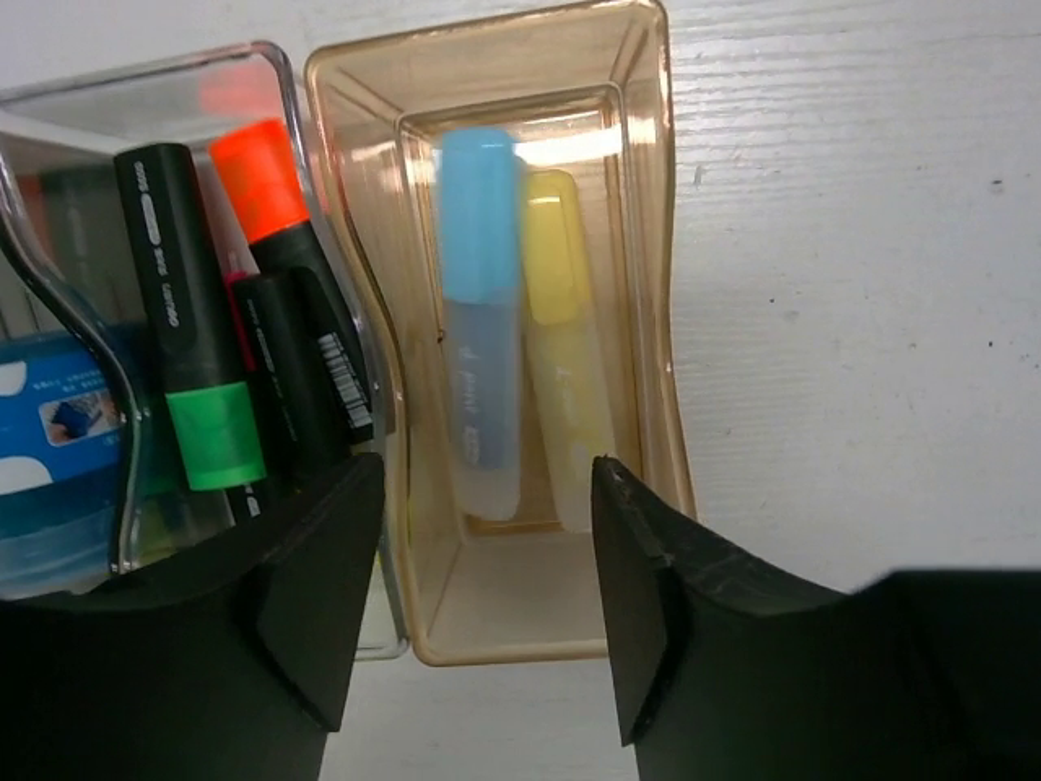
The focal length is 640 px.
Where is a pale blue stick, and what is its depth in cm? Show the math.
Location: (479, 327)
Opposite edges: (477, 129), (483, 516)
Apparent span = √((483 - 477)² + (516 - 129)²) = 387 px
Actual span ≈ 12.7 cm
Distance from the camera = focal length · actual span / apparent span = 640 · 12.7 / 387 = 21.0 cm
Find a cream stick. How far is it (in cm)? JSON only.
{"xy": [561, 350], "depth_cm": 21.6}
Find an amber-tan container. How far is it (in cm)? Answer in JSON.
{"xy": [654, 327], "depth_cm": 17.5}
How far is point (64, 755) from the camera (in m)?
0.051
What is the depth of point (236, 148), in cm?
19.2
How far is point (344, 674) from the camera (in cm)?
12.0
